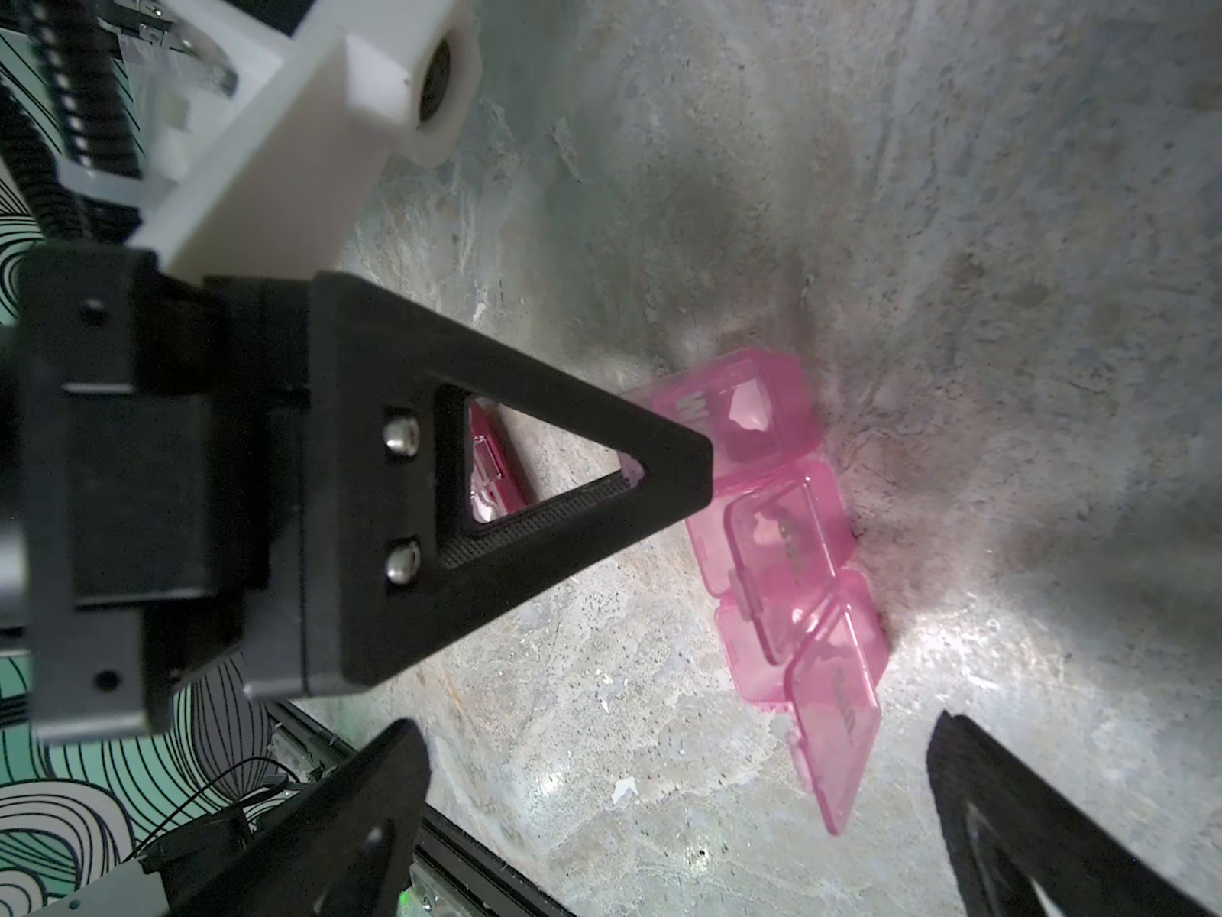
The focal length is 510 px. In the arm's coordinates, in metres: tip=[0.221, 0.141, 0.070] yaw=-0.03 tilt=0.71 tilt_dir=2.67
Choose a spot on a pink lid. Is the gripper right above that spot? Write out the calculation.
Pink lid: pixel (838, 651)
Going straight down, the gripper lands at: (814, 604)
Offset right in the picture ≈ 0.013 m
Offset up in the picture ≈ -0.001 m
Picture right, in the arm's axes = (cos(yaw), sin(yaw)) = (cos(-0.03), sin(-0.03)) = (1.000, -0.030)
Picture up, in the arm's axes = (-sin(yaw), cos(yaw)) = (0.030, 1.000)
Move = offset right × picture right + offset up × picture up = 0.013 × (1.000, -0.030) + (-0.001) × (0.030, 1.000) = (0.013, -0.001) m
Goal = tip + move = (0.221, 0.141) + (0.013, -0.001) = (0.234, 0.140) m
Length of the move = √(0.013² + (-0.001)²) = 0.013 m
Lined up (within 0.02 m)? 0.013 < 0.02, so yes
